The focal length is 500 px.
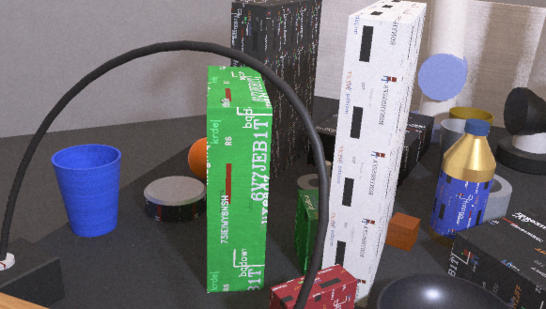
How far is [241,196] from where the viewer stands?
512 millimetres

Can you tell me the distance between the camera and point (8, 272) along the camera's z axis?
19.38 inches

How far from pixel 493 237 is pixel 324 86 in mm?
764

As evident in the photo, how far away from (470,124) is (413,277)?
211 mm

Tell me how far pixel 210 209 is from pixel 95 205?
190mm

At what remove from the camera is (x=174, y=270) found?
589mm

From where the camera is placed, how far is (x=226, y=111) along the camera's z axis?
474mm

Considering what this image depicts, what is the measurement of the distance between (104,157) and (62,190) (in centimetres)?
7.1

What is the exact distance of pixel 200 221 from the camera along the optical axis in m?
0.694

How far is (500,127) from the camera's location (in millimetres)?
1141

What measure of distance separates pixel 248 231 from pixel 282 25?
334 mm

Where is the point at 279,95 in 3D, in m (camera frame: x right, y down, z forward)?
(0.011, -0.091, 0.769)

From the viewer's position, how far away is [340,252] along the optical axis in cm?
52.4

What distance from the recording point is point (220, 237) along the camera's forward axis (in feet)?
1.732

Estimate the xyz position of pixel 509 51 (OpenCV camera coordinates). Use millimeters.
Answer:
(529, -231, 1079)

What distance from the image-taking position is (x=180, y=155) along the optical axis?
89.6 cm

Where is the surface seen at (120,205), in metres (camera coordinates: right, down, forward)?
(-0.214, 0.072, 0.725)
